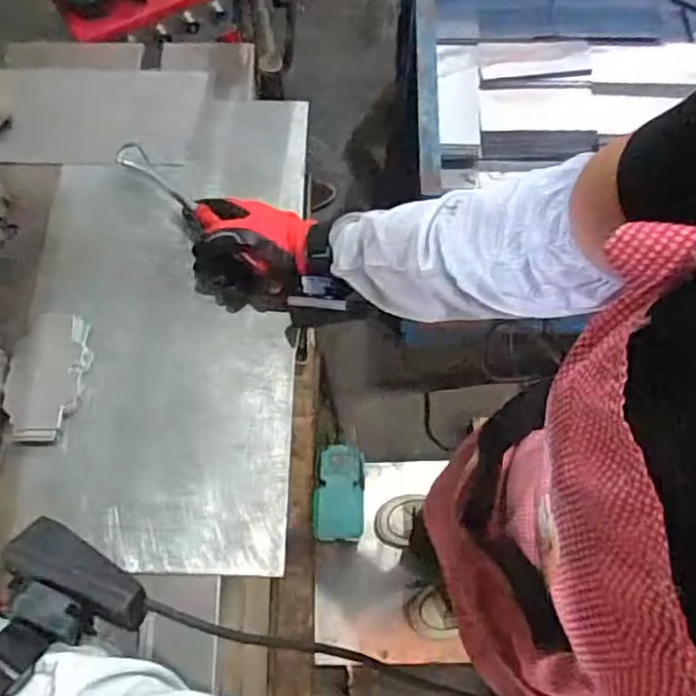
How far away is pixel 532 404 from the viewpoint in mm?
511

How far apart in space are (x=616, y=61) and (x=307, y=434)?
1.167 meters

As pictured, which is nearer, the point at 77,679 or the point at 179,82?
the point at 77,679

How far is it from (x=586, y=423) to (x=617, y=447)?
0.065 ft

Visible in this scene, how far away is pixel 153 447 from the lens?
23.01 inches

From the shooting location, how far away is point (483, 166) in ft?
5.027

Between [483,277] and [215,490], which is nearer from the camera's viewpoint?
[483,277]

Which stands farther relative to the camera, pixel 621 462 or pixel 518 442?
pixel 518 442

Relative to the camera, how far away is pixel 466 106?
151.1cm

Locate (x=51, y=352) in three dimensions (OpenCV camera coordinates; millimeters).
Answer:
(-277, 4, 610)

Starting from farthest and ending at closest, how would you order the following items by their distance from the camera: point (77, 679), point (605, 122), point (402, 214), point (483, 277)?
point (605, 122), point (402, 214), point (483, 277), point (77, 679)

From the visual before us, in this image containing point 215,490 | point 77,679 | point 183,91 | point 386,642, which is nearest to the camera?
point 77,679

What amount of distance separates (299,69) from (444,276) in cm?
170.4

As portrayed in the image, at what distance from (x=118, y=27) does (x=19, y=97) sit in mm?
502

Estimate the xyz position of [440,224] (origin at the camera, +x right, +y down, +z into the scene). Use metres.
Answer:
(0.066, -0.089, 0.469)

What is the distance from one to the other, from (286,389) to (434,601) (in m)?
0.855

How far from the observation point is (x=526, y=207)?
1.296 feet

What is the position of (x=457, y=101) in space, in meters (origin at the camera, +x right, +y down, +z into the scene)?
(0.255, -0.573, 1.519)

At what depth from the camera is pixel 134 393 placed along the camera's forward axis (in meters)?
0.607

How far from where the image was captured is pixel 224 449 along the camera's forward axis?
589 millimetres

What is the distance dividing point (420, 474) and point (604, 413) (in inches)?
46.19

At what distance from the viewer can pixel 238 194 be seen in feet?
2.252

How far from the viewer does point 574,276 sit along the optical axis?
0.375 metres
